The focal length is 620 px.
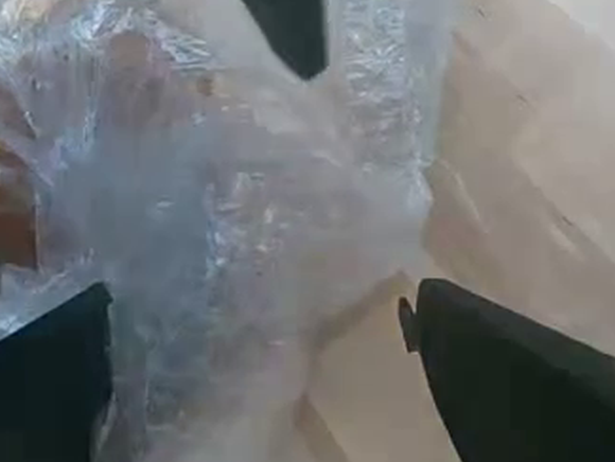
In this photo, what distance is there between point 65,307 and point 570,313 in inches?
5.30

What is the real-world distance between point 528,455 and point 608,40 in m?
0.147

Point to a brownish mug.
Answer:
(74, 101)

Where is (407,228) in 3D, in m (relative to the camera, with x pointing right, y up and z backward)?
(0.028, 0.001, -0.183)

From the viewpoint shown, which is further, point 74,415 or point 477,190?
point 477,190

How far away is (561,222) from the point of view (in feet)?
0.589

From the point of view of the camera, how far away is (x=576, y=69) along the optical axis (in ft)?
0.623

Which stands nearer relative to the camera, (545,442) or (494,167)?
(545,442)

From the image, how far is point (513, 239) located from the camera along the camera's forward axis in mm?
181

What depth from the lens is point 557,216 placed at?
0.592ft

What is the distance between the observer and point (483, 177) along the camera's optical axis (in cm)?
18.7

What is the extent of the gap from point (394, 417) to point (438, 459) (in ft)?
0.047

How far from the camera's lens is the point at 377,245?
17.8 cm

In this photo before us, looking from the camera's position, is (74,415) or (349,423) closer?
(74,415)

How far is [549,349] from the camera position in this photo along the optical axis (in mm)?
83

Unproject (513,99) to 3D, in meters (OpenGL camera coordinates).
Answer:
(0.059, 0.039, -0.191)

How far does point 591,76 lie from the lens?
0.188 metres
